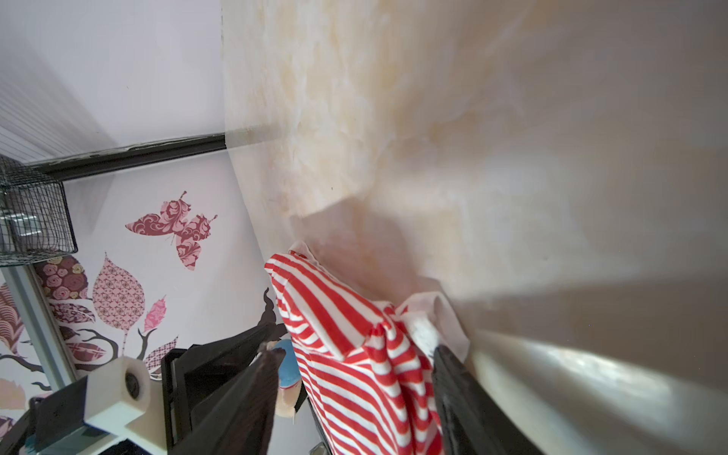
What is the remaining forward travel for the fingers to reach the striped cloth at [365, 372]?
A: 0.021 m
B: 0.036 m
A
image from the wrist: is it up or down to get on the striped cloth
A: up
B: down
B
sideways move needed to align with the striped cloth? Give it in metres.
0.004 m to the right
